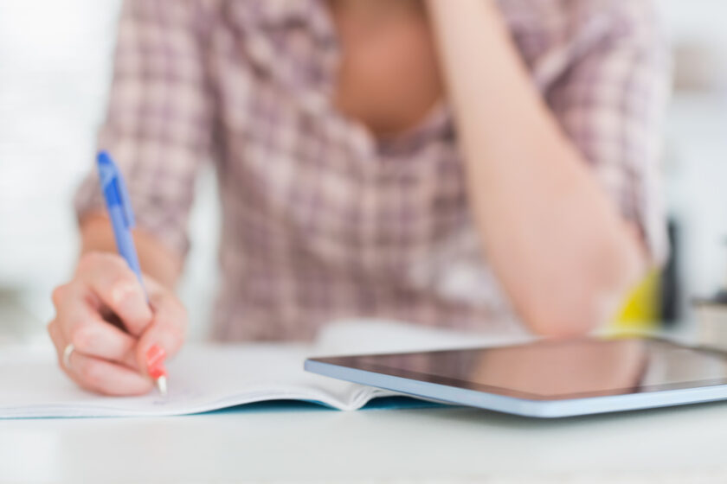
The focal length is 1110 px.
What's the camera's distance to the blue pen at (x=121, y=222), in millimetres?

The blue pen at (x=121, y=222) sits about 599 millimetres away.

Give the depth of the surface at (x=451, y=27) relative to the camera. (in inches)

Approximately 34.2 inches.

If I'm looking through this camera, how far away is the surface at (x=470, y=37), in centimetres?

86.2 centimetres, roughly.

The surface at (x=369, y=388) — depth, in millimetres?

About 531 millimetres.

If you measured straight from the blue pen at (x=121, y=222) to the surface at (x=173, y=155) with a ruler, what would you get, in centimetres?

29.9 centimetres

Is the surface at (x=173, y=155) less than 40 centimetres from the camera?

no

